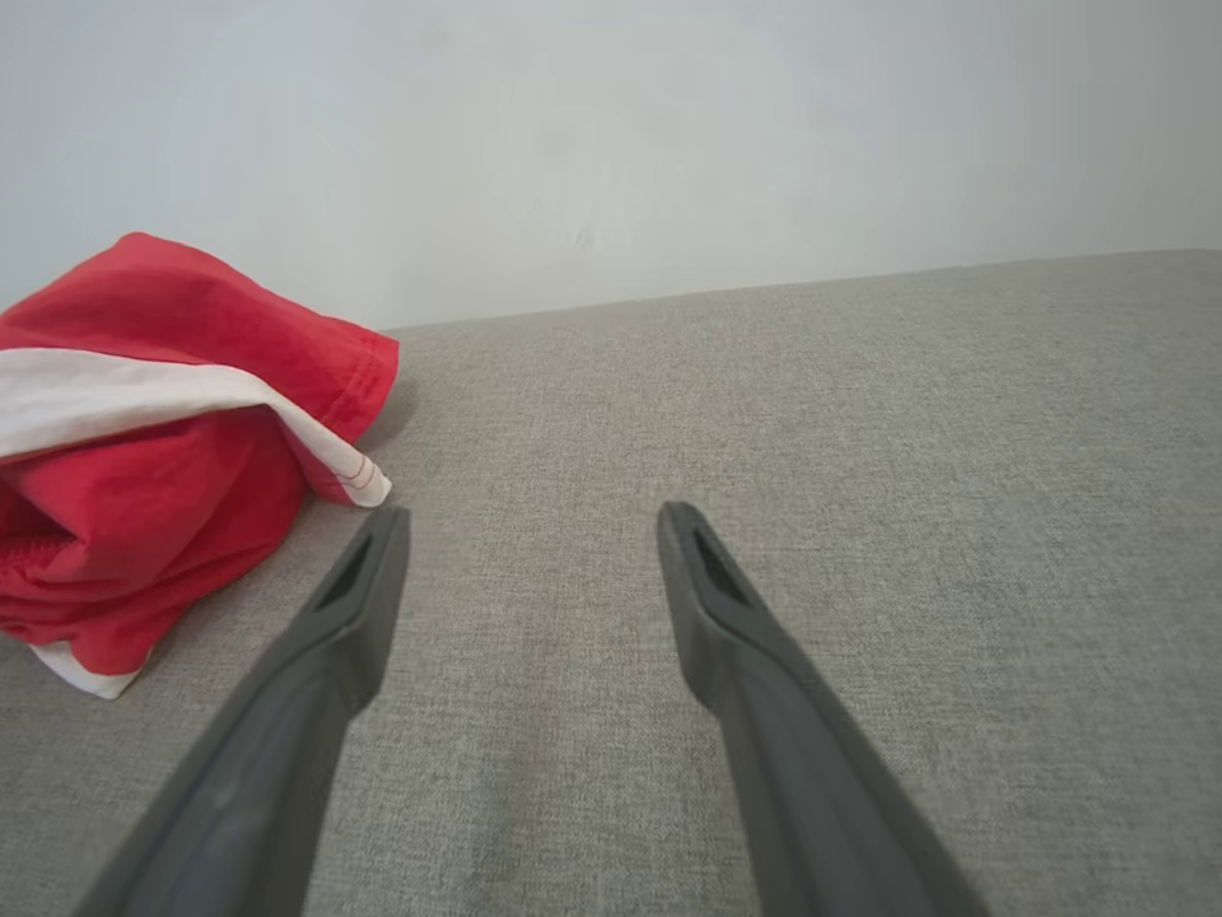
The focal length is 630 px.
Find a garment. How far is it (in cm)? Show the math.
Location: (116, 447)
Endpoints: (1, 316), (206, 594)
Size in the image = sqrt((206 - 1)**2 + (594 - 316)**2) = 345 px
True size ~ 10.9 cm
Depth = focal length * true size / size in the image = 630 * 10.9 / 345 = 19.9 cm
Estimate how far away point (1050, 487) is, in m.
0.201
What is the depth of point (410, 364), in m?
0.360
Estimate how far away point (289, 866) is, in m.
0.065
